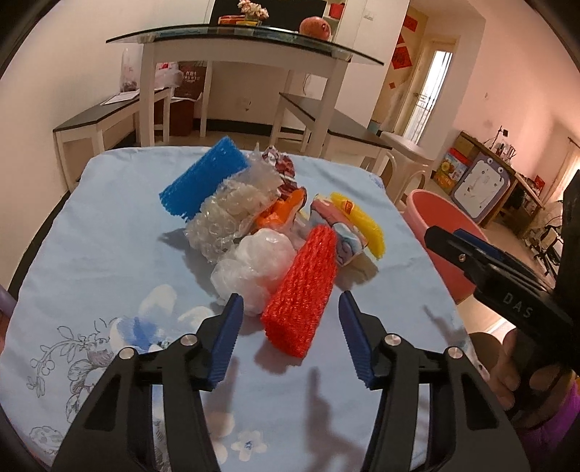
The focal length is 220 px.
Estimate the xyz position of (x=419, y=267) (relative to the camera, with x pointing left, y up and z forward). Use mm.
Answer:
(-167, -36, 253)

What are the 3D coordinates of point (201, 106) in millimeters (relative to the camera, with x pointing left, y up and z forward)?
(693, 1030, 1408)

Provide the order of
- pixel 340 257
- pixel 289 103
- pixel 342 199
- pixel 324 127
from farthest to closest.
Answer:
pixel 289 103, pixel 324 127, pixel 342 199, pixel 340 257

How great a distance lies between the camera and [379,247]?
218 mm

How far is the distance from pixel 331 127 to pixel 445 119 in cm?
217.1

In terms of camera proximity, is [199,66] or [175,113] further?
[175,113]

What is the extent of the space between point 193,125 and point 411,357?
1.96m

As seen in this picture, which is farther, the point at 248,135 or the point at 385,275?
the point at 248,135

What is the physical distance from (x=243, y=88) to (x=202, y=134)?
1.635 ft

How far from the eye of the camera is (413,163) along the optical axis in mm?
904

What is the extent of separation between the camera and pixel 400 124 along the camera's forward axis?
9.169 feet

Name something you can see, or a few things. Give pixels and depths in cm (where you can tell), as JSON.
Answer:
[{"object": "blue-cloth counter", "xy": [109, 236], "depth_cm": 18.4}, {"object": "blue net", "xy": [203, 180]}, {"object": "white plastic bag", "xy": [254, 267], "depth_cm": 14.7}, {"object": "red foam net", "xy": [303, 287]}]

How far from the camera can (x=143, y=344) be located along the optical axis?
0.421 feet

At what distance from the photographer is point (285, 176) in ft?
0.82

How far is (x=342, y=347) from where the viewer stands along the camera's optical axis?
0.17m

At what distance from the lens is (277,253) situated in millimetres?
153

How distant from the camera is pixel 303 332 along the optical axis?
0.463 feet

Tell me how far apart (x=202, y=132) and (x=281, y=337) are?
1.79m
